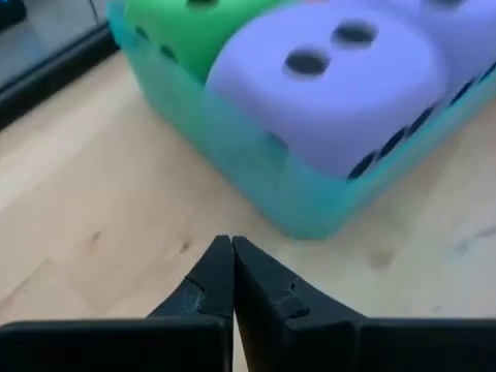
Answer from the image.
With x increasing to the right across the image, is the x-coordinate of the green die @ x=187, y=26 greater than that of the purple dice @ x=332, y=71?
no
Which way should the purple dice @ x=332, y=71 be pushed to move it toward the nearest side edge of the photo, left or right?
right
